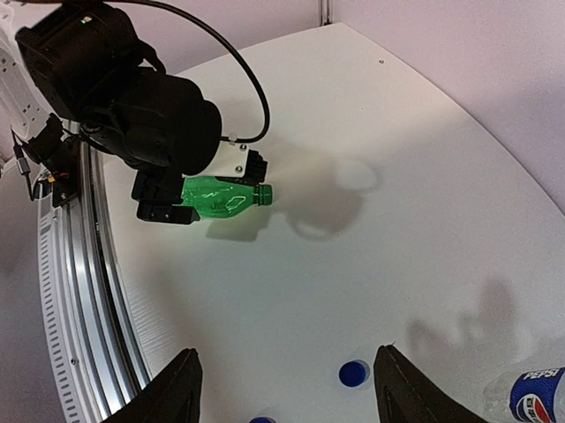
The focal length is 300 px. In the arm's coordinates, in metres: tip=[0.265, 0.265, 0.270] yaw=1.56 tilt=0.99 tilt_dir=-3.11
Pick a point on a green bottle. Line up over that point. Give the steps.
Green bottle: at (216, 198)
Where the gripper would land: (304, 374)
Gap right in the picture ≈ -0.107 m
Gap up in the picture ≈ 0.225 m
Picture right, in the arm's axes = (cos(yaw), sin(yaw)) = (cos(1.56), sin(1.56)) = (0.011, 1.000)
Picture up, in the arm's axes = (-sin(yaw), cos(yaw)) = (-1.000, 0.011)
Move = gap right × picture right + gap up × picture up = -0.107 × (0.011, 1.000) + 0.225 × (-1.000, 0.011) = (-0.226, -0.105) m
Target = tip + move = (0.265, 0.265) + (-0.226, -0.105) = (0.039, 0.160) m
Distance to move = √((-0.226)² + (-0.105)²) = 0.249 m
Already lined up (within 0.02 m)? 0.249 ≥ 0.02, so no
